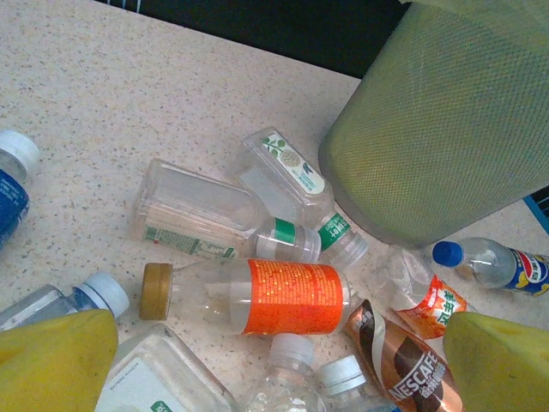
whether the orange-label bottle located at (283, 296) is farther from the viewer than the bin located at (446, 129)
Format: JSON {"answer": false}
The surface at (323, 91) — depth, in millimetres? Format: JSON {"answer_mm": 561}
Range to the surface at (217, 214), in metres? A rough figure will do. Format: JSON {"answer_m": 0.26}
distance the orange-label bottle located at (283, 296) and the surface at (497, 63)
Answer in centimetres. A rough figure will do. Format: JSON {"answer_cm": 24}
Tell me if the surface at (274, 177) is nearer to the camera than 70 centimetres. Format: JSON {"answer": true}
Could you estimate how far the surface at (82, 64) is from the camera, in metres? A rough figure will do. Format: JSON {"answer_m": 0.36}
